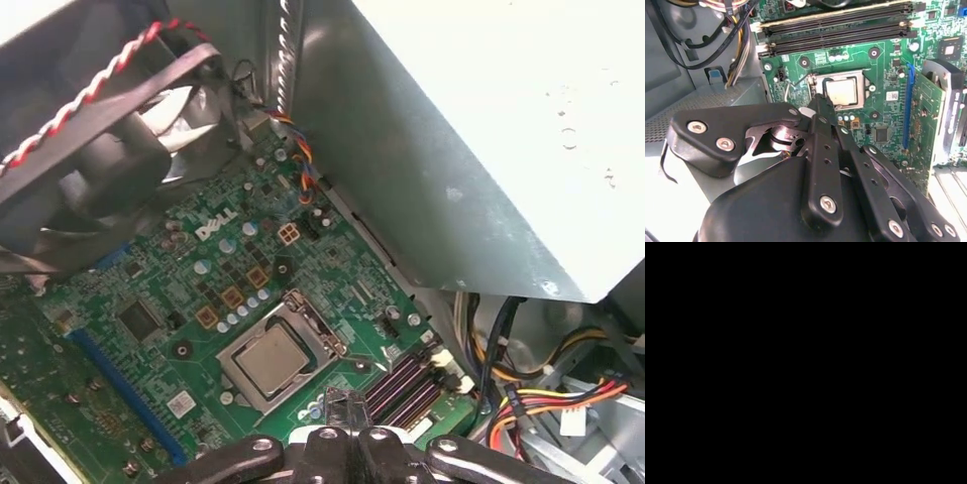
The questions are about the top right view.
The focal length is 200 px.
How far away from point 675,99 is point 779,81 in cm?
13.1

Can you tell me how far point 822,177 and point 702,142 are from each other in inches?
1.74

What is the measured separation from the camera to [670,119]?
0.18 metres

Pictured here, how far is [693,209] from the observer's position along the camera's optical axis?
0.07 metres

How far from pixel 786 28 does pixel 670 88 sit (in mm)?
157

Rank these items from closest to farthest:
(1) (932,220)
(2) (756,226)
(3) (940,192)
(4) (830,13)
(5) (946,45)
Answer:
(2) (756,226)
(1) (932,220)
(4) (830,13)
(5) (946,45)
(3) (940,192)

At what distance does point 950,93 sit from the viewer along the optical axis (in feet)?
0.49

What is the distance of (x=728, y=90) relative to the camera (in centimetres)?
22.6

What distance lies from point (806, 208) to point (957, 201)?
24.7 cm

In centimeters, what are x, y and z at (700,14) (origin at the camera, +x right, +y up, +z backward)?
(-12.0, 12.1, -22.6)

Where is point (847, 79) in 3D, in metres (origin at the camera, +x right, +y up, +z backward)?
(0.047, 0.045, -0.222)

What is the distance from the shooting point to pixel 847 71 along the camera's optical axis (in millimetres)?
219

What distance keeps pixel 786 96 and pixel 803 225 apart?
197 mm

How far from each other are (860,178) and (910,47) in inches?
6.84

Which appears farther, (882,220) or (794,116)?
(794,116)

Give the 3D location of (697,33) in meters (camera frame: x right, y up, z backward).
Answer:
(-0.129, 0.104, -0.236)

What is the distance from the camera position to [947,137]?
16.8 cm

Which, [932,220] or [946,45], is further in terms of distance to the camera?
[946,45]

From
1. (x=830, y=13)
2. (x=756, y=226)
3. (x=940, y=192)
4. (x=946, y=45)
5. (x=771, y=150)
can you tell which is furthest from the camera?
(x=940, y=192)

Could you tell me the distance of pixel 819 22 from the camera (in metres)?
0.20

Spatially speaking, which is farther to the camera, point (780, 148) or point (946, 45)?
point (946, 45)

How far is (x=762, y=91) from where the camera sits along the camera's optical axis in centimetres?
25.2

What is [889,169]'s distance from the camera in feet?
0.36
